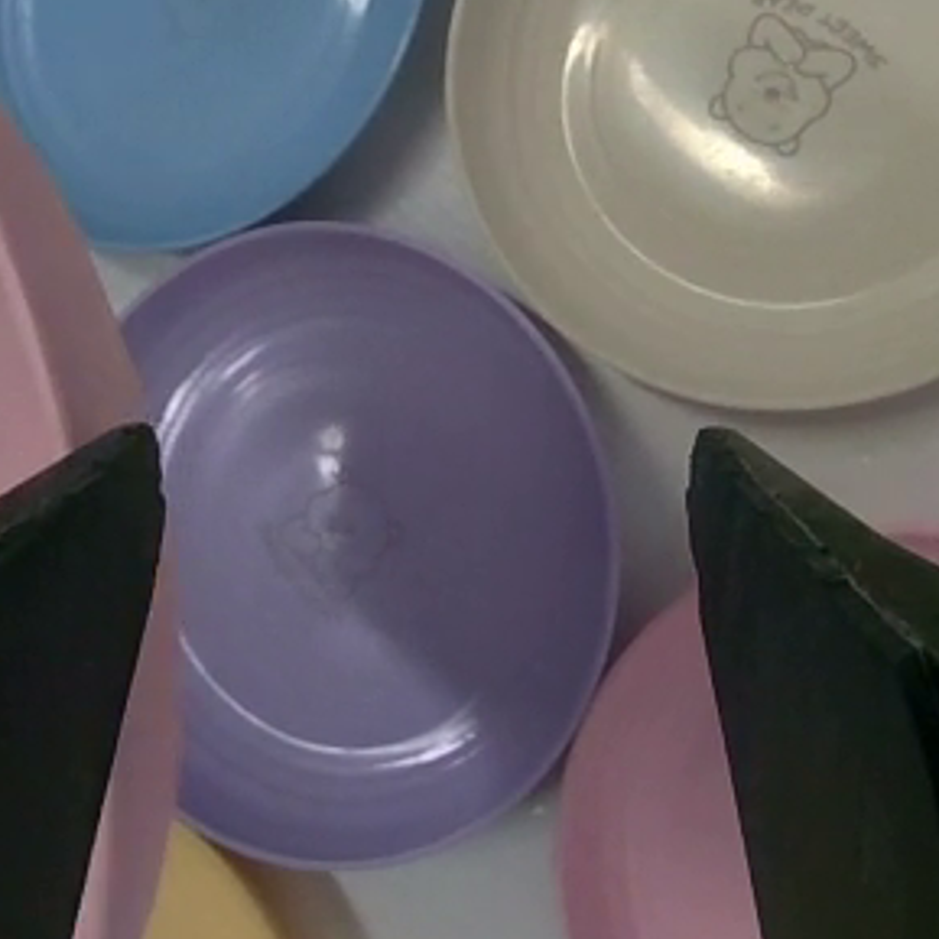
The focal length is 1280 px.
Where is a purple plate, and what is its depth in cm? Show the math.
Position in the image: (375, 544)
Endpoints: (347, 224), (420, 851)
Apparent size = √((420 - 347)² + (851 - 224)²) = 631 px
Physical size ≈ 19.5 cm
Distance = focal length × physical size / apparent size = 1280 × 19.5 / 631 = 39.6 cm
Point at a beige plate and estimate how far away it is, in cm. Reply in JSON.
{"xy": [813, 60], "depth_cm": 37.8}
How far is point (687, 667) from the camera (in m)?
0.371
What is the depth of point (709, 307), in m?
0.383
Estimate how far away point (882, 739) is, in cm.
7.8
